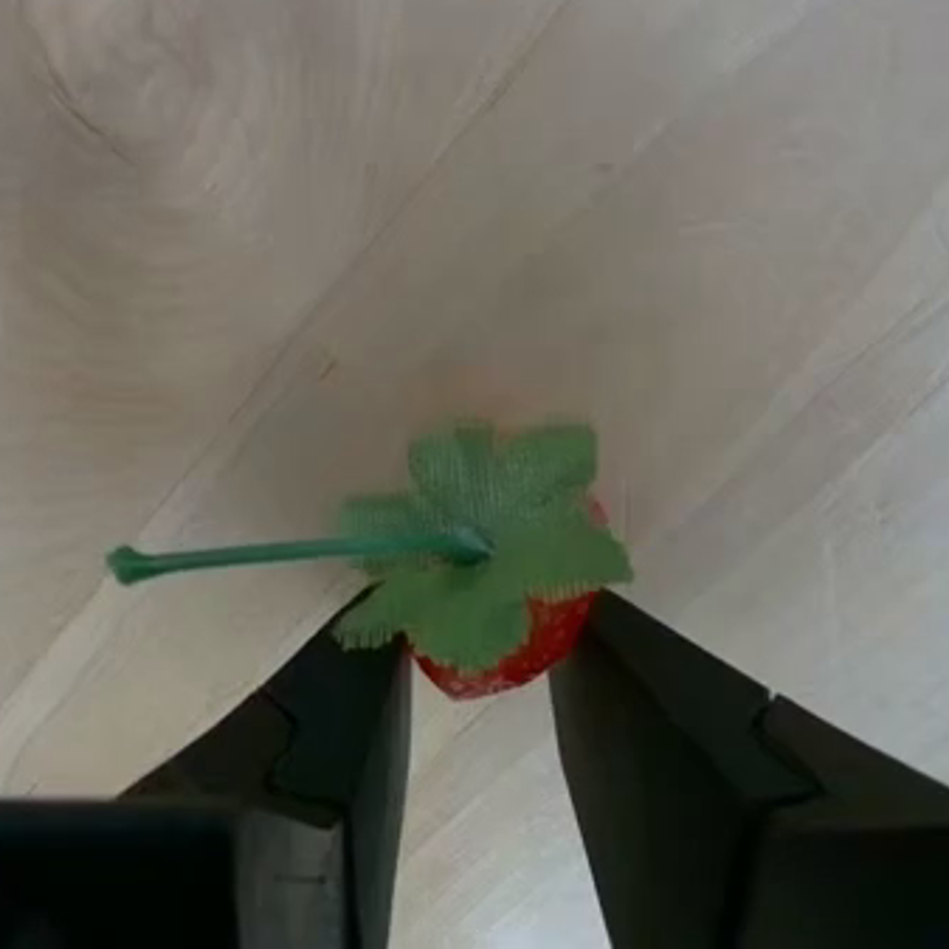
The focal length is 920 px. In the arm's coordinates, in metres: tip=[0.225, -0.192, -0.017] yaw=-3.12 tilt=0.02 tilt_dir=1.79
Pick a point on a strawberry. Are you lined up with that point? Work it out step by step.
Strawberry: at (505, 623)
Going straight down, the gripper lands at: (455, 615)
Error right in the picture: about 0.004 m
Error up in the picture: about 0.007 m
Picture right, in the arm's axes = (cos(yaw), sin(yaw)) = (cos(-3.12), sin(-3.12)) = (-1.000, -0.022)
Picture up, in the arm's axes = (-sin(yaw), cos(yaw)) = (0.022, -1.000)
Move = error right * picture right + error up * picture up = 0.004 * (-1.000, -0.022) + 0.007 * (0.022, -1.000) = (-0.004, -0.007) m
Goal = tip + move = (0.225, -0.192) + (-0.004, -0.007) = (0.221, -0.199) m
Length of the move = sqrt((-0.004)^2 + (-0.007)^2) = 0.008 m
Lined up (within 0.02 m)? 0.008 < 0.02, so yes
